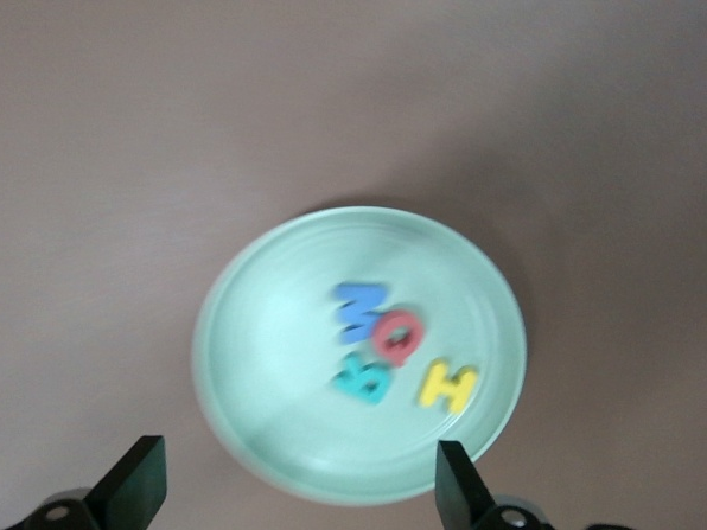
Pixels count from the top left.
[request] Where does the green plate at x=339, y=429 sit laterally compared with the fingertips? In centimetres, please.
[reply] 1.6 right
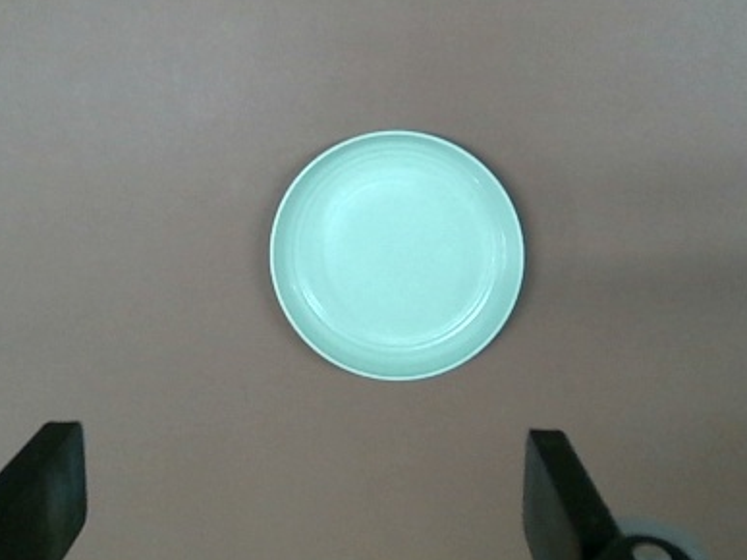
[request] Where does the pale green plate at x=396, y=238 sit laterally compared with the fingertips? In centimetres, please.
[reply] 4.4 right
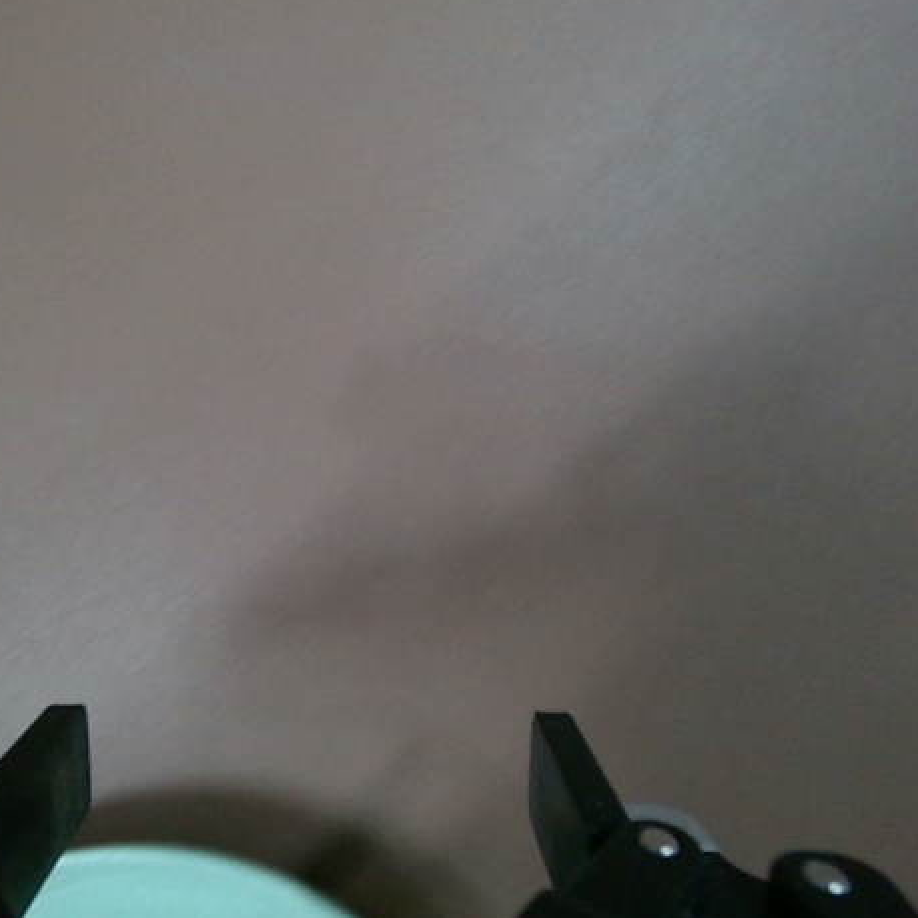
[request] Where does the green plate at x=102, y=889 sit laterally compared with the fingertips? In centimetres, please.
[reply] 6.3 left
